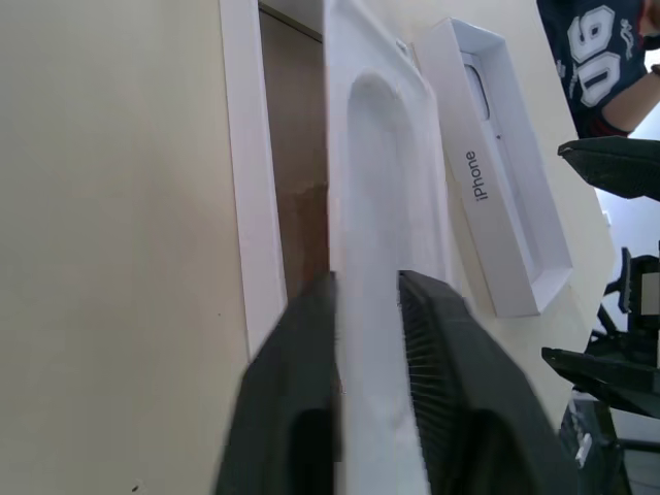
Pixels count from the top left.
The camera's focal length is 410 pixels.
farther from viewpoint point <528, 327> vs the white box near <269, 186>: Point <528, 327>
point <253, 256> range from camera: 13.6 cm
distance between the white box near <269, 186> and point <476, 341>: 8.7 cm
line length point <528, 327> to point <245, 213>: 26.8 cm
depth reading for point <476, 341>: 6.8 cm
